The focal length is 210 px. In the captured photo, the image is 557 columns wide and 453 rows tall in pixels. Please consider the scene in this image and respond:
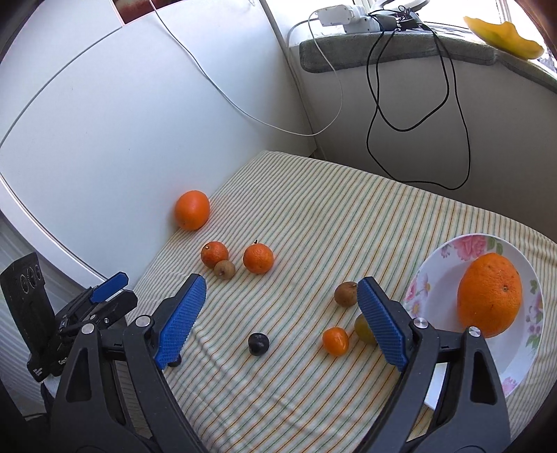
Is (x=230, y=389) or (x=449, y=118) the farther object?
(x=449, y=118)

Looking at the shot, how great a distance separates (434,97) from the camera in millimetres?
266

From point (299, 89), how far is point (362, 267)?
467mm

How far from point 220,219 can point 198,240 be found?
0.172 ft

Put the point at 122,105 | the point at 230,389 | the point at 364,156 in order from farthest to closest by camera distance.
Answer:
the point at 364,156, the point at 122,105, the point at 230,389

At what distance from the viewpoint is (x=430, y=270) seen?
15.9 centimetres

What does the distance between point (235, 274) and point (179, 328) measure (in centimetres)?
20.5

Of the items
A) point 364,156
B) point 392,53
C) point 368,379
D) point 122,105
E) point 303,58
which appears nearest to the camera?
point 368,379

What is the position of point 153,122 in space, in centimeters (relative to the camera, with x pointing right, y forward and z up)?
(-21.4, 28.7, 16.5)

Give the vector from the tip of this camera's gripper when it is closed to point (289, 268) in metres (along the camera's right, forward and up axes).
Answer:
(0.010, 0.125, -0.021)

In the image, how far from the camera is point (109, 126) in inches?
9.18

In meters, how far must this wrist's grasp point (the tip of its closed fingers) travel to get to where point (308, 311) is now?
0.105

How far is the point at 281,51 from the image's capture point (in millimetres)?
402

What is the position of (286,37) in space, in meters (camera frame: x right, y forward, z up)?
(0.016, 0.380, 0.442)

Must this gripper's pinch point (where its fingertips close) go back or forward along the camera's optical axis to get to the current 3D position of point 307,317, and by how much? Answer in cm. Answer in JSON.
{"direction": "forward", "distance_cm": 7.8}

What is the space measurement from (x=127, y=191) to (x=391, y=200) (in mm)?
410

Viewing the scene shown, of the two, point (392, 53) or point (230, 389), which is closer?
point (230, 389)

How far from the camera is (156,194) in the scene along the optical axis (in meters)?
0.338

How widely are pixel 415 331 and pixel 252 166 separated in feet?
1.347

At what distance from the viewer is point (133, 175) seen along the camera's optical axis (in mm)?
294

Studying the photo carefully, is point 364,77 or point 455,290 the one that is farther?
point 364,77

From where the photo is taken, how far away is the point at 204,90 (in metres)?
0.329

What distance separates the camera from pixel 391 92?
324 mm

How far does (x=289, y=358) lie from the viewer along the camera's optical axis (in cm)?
18.1

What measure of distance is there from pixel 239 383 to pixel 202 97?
1.451ft

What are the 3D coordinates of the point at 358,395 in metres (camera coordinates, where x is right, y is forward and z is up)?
(0.070, 0.134, -0.157)

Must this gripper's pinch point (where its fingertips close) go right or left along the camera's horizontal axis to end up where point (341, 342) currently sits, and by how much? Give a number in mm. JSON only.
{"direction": "right", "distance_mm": 53}
